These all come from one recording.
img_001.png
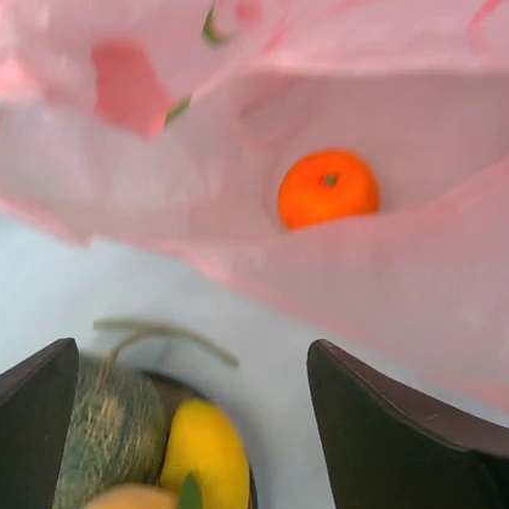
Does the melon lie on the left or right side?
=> Left
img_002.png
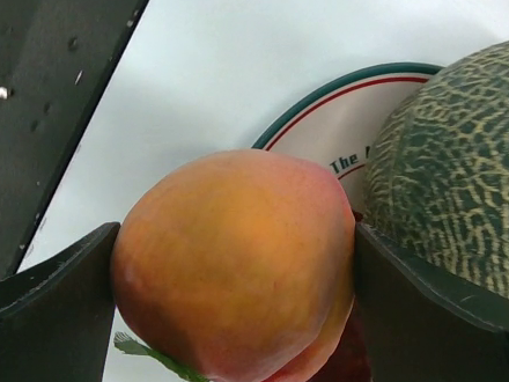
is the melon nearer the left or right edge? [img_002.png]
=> Right
